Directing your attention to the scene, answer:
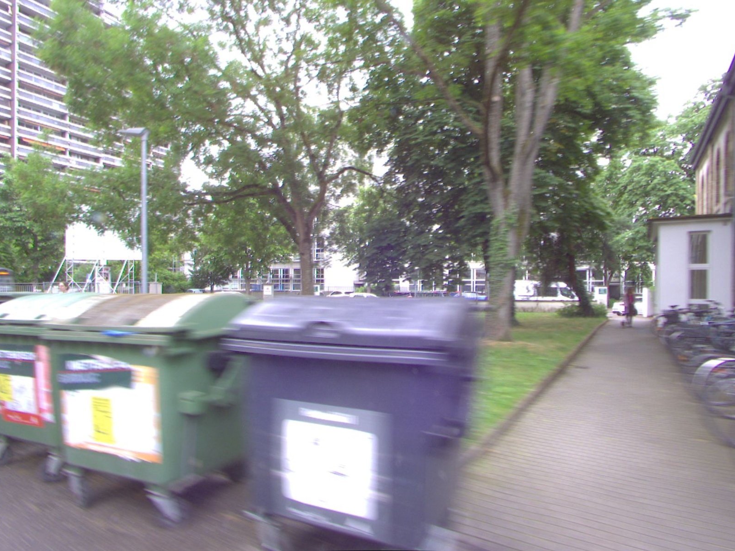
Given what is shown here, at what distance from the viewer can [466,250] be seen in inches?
606

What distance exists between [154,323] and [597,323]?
20.2 m

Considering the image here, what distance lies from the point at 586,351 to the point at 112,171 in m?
13.3

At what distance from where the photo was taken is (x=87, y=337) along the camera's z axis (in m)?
2.94

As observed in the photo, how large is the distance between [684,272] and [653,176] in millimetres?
19514

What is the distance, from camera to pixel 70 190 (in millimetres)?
11693

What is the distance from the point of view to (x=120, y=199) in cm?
1310

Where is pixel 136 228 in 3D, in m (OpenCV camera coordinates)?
(-7.61, -1.47, 15.11)

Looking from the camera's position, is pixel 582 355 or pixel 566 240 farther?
pixel 566 240

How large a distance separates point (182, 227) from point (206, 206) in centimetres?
175

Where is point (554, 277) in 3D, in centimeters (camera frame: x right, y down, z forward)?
(957, 10, 2279)

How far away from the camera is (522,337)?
12590 mm

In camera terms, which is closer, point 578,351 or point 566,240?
point 578,351

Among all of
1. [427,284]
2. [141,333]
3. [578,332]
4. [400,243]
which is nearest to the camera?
[141,333]

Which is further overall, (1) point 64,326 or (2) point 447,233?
(2) point 447,233

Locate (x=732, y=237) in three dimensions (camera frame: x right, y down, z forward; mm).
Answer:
(11379, -1143, 13805)

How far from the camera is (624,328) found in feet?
57.8

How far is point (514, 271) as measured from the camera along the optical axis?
10.6m

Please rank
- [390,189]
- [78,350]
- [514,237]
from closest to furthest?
[78,350] → [514,237] → [390,189]

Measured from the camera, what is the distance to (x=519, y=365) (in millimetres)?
7968

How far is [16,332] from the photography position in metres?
3.61

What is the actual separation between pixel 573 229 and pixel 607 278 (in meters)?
33.3

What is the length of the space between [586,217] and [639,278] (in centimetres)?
4043
